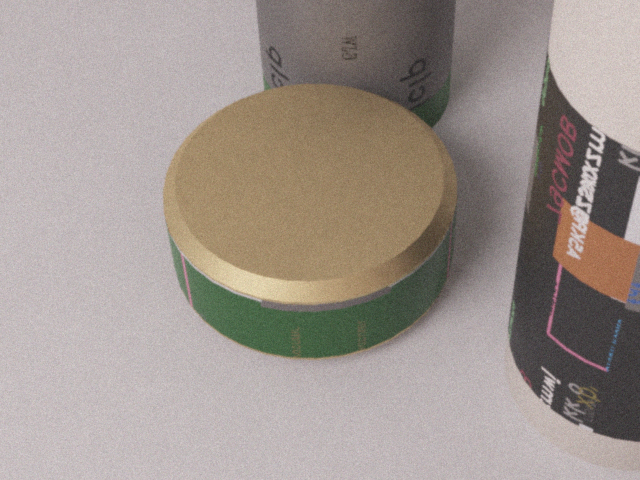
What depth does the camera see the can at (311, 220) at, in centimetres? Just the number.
34.3

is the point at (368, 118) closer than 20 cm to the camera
no

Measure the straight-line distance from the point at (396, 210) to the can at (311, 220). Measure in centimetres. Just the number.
2.4

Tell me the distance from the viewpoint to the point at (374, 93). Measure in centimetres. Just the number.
38.6

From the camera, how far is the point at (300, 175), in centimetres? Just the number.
35.4

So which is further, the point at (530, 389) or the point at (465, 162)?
point at (465, 162)

